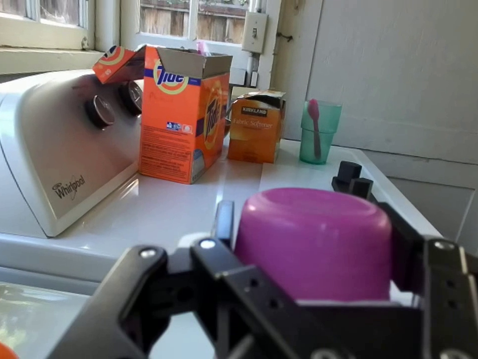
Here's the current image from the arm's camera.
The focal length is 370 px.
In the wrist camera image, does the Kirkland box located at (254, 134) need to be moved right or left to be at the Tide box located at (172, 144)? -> left
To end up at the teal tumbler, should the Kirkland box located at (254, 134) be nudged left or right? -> right
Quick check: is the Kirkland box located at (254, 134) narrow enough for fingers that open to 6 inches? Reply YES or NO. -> YES
